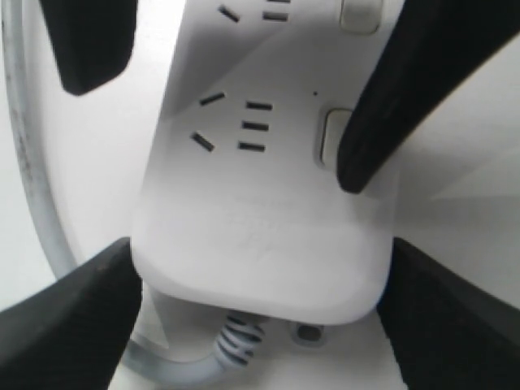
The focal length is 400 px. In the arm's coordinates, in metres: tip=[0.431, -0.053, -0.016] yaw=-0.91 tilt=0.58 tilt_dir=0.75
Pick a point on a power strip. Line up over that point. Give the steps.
Power strip: pixel (248, 225)
Spot straight below the gripper: (264, 283)
Offset right in the picture ~ -0.003 m
Offset up in the picture ~ 0.015 m
Picture right, in the arm's axes = (cos(yaw), sin(yaw)) = (cos(-0.91), sin(-0.91)) = (0.614, -0.790)
Picture up, in the arm's axes = (-sin(yaw), cos(yaw)) = (0.790, 0.614)
Move = offset right * picture right + offset up * picture up = -0.003 * (0.614, -0.790) + 0.015 * (0.790, 0.614) = (0.010, 0.012) m
Target = tip + move = (0.431, -0.053) + (0.010, 0.012) = (0.441, -0.041) m
Length of the move = sqrt(0.010**2 + 0.012**2) = 0.016 m
Already lined up (within 0.02 m)? 0.016 < 0.02, so yes
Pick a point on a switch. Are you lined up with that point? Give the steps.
Switch: pixel (361, 15)
Spot straight below the gripper: (264, 283)
Offset right in the picture ~ 0.028 m
Offset up in the picture ~ 0.076 m
Picture right, in the arm's axes = (cos(yaw), sin(yaw)) = (cos(-0.91), sin(-0.91)) = (0.614, -0.790)
Picture up, in the arm's axes = (-sin(yaw), cos(yaw)) = (0.790, 0.614)
Move = offset right * picture right + offset up * picture up = 0.028 * (0.614, -0.790) + 0.076 * (0.790, 0.614) = (0.077, 0.025) m
Target = tip + move = (0.431, -0.053) + (0.077, 0.025) = (0.508, -0.028) m
Length of the move = sqrt(0.077**2 + 0.025**2) = 0.081 m
Lined up (within 0.02 m)? 0.081 >= 0.02, so no
